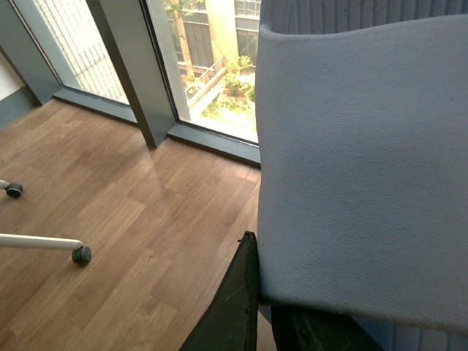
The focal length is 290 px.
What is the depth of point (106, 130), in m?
1.39
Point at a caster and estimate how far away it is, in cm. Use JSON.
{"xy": [81, 254], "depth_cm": 89.3}
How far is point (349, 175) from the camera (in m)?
0.07
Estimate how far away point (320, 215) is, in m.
0.07
